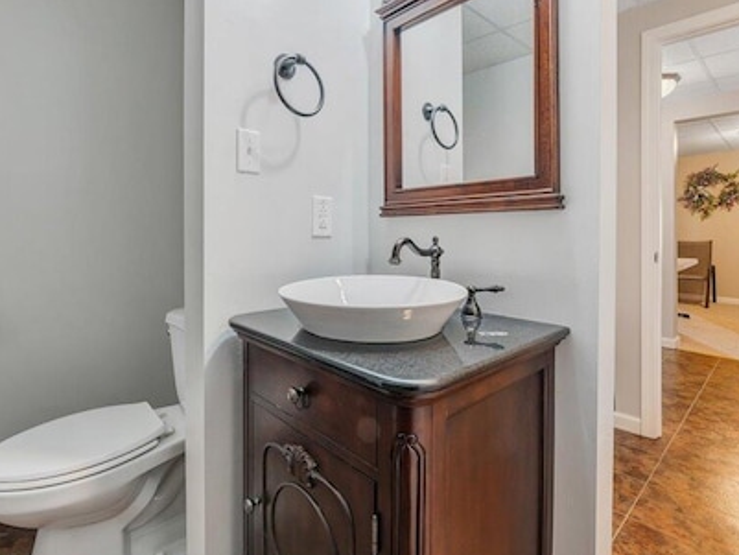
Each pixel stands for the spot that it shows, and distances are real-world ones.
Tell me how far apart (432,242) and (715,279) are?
7333mm

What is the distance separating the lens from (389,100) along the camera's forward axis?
137cm

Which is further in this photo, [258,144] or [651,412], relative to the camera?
[651,412]

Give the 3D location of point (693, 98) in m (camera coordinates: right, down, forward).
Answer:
(2.63, -1.49, 3.64)

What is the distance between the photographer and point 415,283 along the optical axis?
3.83ft

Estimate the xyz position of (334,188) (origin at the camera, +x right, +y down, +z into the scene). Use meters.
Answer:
(-0.12, -0.29, 1.38)

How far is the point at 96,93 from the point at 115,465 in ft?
4.81

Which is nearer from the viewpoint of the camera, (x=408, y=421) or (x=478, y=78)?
(x=408, y=421)

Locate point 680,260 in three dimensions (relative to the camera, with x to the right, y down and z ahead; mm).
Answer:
(4072, -269, 6064)

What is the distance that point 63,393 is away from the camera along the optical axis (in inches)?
67.8

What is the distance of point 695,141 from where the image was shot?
18.5 ft

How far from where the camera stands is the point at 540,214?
108 cm

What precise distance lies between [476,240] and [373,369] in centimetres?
61

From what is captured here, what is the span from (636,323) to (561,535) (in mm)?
1611

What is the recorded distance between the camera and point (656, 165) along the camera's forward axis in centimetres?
229

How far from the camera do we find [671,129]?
375cm

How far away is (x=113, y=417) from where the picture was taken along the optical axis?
1392mm

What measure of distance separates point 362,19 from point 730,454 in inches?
101

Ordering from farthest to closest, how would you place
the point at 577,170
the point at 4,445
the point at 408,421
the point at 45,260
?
the point at 45,260 → the point at 4,445 → the point at 577,170 → the point at 408,421

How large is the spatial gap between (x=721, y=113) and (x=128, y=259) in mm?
4378

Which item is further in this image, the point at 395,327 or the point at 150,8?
the point at 150,8

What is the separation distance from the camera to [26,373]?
5.32ft

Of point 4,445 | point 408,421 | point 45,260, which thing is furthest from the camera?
point 45,260
